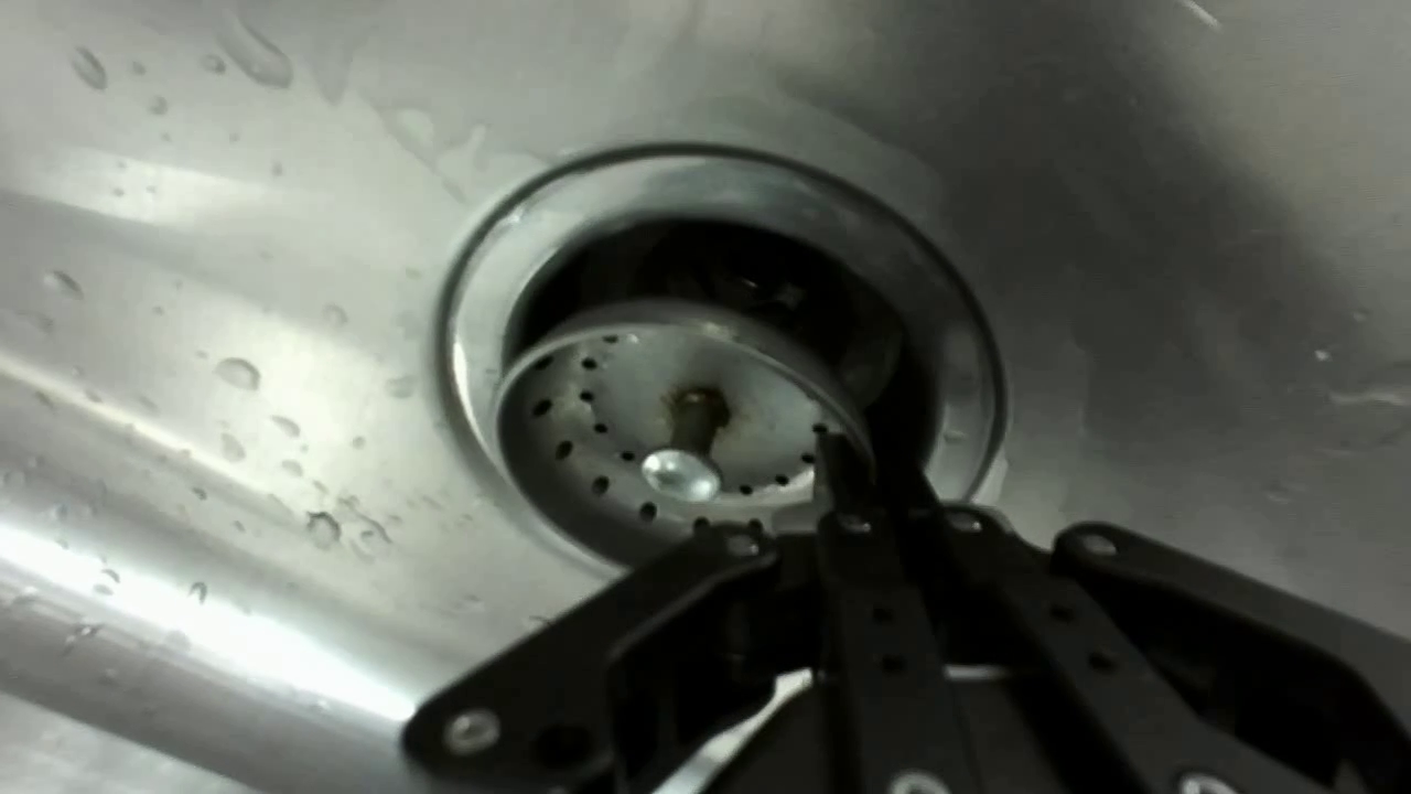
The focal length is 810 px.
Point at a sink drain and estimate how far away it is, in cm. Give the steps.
Pixel: (708, 312)
Endpoints: (454, 394), (966, 291)
Span in the image = √((966 - 454)² + (394 - 291)²) = 522 px
Actual span ≈ 10.6 cm
Distance from the camera = focal length × actual span / span in the image = 810 × 10.6 / 522 = 16.4 cm
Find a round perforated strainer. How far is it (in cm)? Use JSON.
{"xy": [664, 404], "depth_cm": 16.8}
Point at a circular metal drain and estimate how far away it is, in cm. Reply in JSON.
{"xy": [692, 185], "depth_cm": 13.7}
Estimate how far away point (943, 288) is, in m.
0.140
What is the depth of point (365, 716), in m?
0.203
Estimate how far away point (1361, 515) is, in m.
0.151
